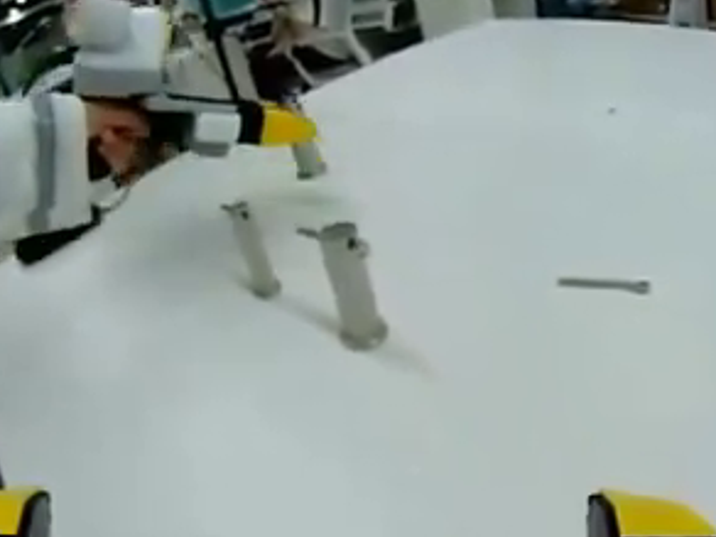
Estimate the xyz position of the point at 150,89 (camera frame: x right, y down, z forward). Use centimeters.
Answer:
(-13.8, -12.3, 31.8)

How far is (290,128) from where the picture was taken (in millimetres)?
373

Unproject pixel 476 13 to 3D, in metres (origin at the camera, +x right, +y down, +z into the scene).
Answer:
(0.857, -1.749, 3.228)

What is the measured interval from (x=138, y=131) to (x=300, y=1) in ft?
6.856

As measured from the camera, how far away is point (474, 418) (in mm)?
217

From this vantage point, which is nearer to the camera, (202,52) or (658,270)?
(658,270)

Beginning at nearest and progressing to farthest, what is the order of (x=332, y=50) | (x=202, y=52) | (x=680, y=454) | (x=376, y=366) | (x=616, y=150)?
(x=680, y=454), (x=376, y=366), (x=616, y=150), (x=202, y=52), (x=332, y=50)

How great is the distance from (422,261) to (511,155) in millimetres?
169

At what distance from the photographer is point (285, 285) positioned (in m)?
0.339

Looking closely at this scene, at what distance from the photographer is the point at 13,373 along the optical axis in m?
0.313

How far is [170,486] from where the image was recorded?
0.701 feet

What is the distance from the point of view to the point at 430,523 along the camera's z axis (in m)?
0.179

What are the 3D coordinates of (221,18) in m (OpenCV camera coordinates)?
(-0.514, -0.987, 1.824)

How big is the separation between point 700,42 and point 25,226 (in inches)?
38.48

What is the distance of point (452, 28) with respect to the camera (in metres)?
3.253

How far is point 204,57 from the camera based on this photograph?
2015 mm

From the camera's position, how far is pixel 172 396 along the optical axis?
0.267m

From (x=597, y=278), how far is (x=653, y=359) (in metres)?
0.069

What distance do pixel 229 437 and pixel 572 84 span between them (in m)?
0.564

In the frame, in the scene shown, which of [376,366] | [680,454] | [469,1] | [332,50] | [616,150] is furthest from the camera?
[469,1]

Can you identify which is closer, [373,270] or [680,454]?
[680,454]

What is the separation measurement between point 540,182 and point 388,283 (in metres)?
0.160

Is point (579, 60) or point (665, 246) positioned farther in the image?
point (579, 60)
